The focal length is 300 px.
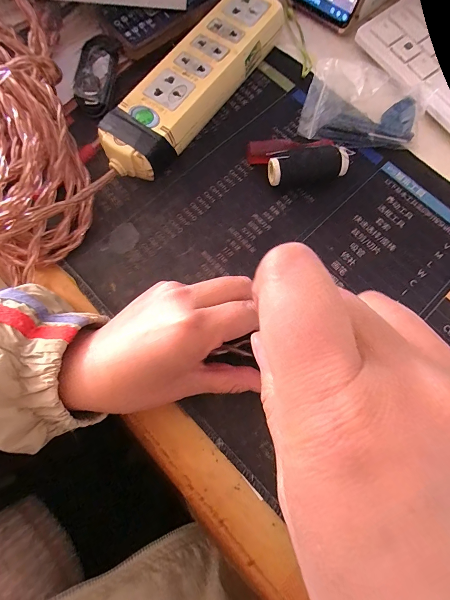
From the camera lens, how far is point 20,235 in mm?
239

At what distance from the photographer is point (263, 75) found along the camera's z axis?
0.297 m

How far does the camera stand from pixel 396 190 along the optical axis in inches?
10.39

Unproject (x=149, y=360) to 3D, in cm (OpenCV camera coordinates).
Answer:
(-4.1, 3.2, 16.1)

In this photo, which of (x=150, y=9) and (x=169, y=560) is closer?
(x=169, y=560)

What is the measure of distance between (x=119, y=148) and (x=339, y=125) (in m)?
0.190

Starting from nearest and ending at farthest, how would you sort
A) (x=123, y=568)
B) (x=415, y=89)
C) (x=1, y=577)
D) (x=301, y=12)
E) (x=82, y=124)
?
(x=1, y=577) < (x=123, y=568) < (x=415, y=89) < (x=82, y=124) < (x=301, y=12)

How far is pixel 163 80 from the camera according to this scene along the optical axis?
0.822 ft

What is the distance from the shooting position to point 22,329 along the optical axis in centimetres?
17.9

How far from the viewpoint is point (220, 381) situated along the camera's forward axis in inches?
7.67

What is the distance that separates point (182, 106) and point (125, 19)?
0.118m

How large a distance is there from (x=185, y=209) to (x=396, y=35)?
26.0 centimetres

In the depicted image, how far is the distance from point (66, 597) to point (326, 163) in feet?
1.159

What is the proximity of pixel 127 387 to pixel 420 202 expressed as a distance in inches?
10.92

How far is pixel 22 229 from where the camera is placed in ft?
0.749

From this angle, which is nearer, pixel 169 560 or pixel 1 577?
pixel 1 577

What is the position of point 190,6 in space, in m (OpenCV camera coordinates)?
(-0.034, -0.280, 0.282)

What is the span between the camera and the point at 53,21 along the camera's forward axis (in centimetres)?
26.6

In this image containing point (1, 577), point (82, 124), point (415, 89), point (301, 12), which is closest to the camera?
point (1, 577)

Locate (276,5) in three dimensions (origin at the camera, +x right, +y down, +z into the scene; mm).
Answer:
(46, -265, 267)

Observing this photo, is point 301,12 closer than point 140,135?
No

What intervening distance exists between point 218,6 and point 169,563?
476 millimetres

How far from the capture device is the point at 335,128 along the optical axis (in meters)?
0.266
